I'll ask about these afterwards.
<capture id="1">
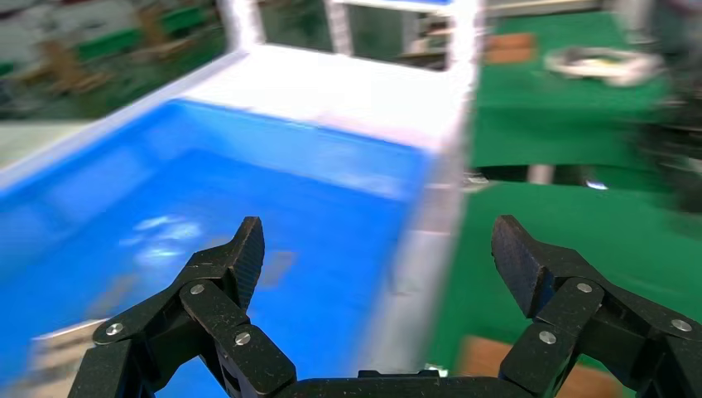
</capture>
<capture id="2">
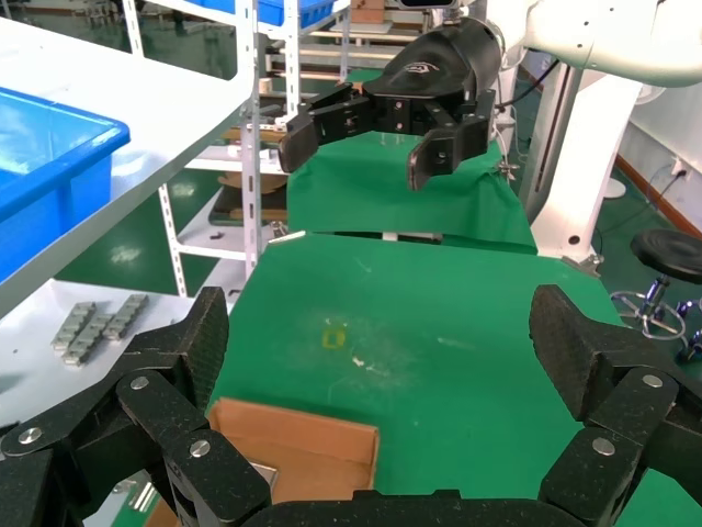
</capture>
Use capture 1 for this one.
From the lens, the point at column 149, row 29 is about 113 in away.
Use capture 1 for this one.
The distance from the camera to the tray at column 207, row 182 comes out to 17 in.
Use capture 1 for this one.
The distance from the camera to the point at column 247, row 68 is 27 in.
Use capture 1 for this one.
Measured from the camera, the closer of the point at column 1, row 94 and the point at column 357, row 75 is the point at column 357, row 75.
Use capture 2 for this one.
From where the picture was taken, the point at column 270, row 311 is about 28 in away.
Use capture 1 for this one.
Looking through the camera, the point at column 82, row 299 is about 12 in away.
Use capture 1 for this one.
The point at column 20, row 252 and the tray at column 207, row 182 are 7 in apart.
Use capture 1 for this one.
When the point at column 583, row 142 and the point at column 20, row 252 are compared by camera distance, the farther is the point at column 583, row 142.
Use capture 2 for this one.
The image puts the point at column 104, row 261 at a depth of 89 in.
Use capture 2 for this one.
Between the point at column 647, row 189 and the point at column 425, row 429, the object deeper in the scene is the point at column 647, row 189.
